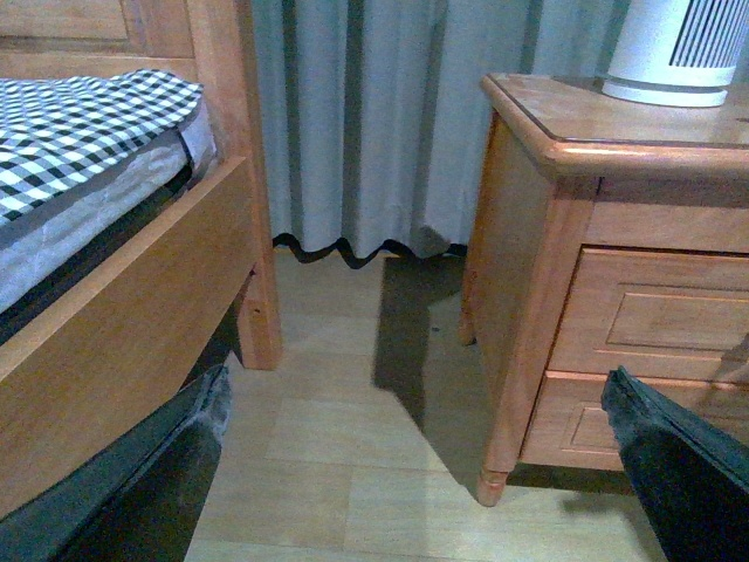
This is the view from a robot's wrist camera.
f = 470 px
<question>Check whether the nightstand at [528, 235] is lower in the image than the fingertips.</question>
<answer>no</answer>
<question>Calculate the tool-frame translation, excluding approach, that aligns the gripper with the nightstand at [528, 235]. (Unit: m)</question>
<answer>right by 0.141 m, down by 0.112 m</answer>
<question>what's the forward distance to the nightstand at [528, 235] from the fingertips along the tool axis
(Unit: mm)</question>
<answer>337 mm</answer>
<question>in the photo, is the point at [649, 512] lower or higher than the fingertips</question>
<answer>lower</answer>
